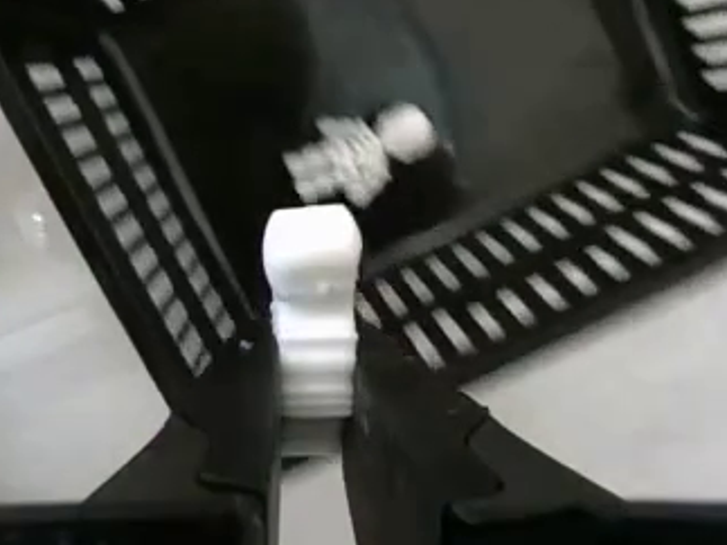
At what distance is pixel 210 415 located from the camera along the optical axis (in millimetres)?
75

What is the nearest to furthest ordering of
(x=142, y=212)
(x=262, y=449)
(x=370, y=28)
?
(x=262, y=449)
(x=142, y=212)
(x=370, y=28)

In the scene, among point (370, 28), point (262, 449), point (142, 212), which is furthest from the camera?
point (370, 28)

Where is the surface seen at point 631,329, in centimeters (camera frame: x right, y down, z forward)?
(7.2, 1.5, 21.5)

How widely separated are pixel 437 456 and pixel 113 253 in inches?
3.31

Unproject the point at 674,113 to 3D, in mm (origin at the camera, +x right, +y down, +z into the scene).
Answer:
(76, -40, 195)

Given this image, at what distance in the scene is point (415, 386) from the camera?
0.281 ft

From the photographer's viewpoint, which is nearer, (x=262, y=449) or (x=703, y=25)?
(x=262, y=449)

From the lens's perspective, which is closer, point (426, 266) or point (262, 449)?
point (262, 449)

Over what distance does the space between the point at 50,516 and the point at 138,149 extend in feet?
0.466

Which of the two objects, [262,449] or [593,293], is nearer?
[262,449]

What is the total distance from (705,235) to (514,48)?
0.063m

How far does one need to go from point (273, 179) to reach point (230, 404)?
0.361ft

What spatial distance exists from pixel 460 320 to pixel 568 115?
65 mm

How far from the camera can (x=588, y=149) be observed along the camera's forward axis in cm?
19.4

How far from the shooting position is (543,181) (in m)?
0.194

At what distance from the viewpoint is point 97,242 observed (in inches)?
5.04

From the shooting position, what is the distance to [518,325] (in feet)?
0.504

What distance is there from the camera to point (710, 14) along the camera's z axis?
177mm

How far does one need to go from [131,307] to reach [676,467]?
0.169 meters

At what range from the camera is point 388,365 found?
9.2cm

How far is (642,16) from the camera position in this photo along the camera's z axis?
0.616 ft

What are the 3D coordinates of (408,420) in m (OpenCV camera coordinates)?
(0.004, 0.015, 0.076)
